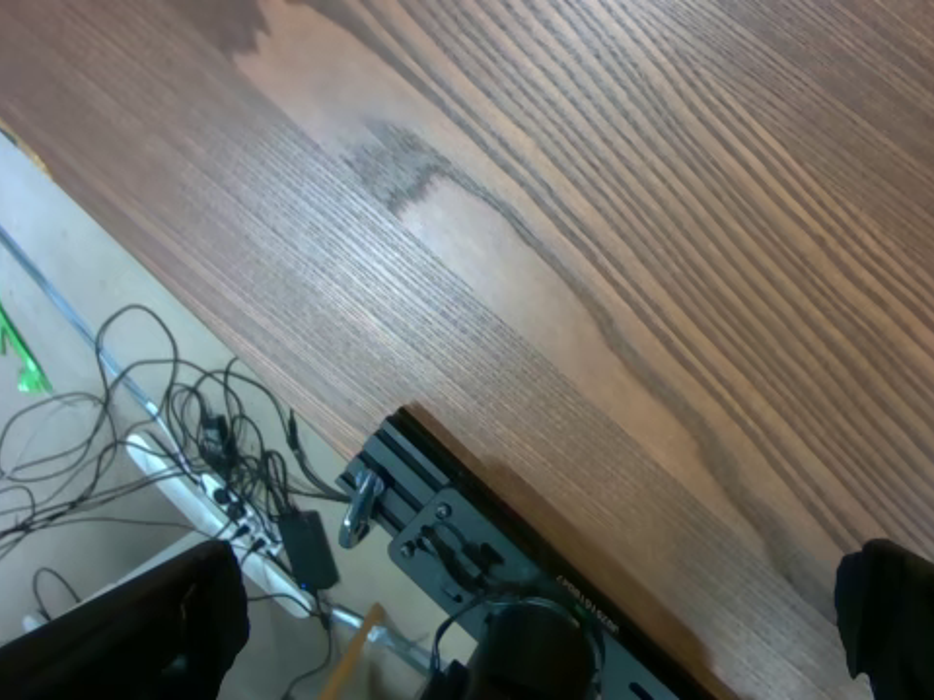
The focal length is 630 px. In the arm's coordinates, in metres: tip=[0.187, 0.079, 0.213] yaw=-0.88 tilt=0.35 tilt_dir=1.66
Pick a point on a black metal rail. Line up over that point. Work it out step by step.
Black metal rail: pixel (438, 510)
Where the gripper would land: (687, 307)
Offset right in the picture ≈ -0.126 m
Offset up in the picture ≈ -0.120 m
Picture right, in the arm's axes = (cos(yaw), sin(yaw)) = (cos(-0.88), sin(-0.88)) = (0.637, -0.771)
Picture up, in the arm's axes = (-sin(yaw), cos(yaw)) = (0.771, 0.637)
Move = offset right · picture right + offset up · picture up = -0.126 · (0.637, -0.771) + (-0.120) · (0.771, 0.637) = (-0.173, 0.021) m
Goal = tip + move = (0.187, 0.079) + (-0.173, 0.021) = (0.014, 0.100) m
Length of the move = √((-0.173)² + 0.021²) = 0.174 m
Lined up before moving (within 0.02 m)? 0.174 ≥ 0.02, so no
